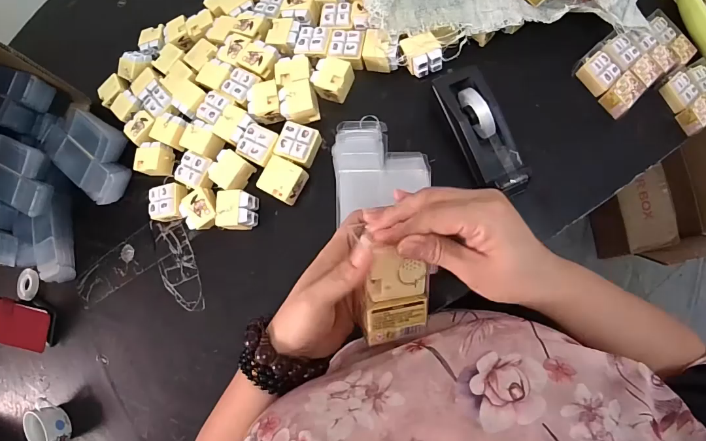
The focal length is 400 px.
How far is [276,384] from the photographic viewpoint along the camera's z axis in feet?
0.97

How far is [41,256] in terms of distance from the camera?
503 millimetres

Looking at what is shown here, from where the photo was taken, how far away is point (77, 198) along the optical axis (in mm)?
569

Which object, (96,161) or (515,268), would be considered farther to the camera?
(96,161)

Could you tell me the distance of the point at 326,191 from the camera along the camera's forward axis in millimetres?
499

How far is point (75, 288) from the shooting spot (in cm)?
54.6

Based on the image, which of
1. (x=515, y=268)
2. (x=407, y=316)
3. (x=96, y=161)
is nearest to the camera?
(x=515, y=268)

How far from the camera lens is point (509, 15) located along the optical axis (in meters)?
0.44

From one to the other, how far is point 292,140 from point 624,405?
1.384 feet

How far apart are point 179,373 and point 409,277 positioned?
388mm

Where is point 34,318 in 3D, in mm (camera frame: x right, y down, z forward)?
(-538, 146, 503)

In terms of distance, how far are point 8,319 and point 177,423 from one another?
360 mm

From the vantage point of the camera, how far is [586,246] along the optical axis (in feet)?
3.30

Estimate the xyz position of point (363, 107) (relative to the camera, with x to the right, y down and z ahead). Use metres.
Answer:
(0.014, -0.147, 0.507)

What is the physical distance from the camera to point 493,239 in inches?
9.73

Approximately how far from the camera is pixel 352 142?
0.44 m

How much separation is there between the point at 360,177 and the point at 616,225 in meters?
0.76

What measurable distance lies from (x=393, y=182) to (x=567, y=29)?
356 mm

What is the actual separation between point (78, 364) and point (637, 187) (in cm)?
120.8

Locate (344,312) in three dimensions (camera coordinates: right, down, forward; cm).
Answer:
(-0.7, 7.7, 32.9)

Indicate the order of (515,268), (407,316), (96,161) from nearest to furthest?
(515,268) → (407,316) → (96,161)

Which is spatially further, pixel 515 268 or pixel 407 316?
pixel 407 316
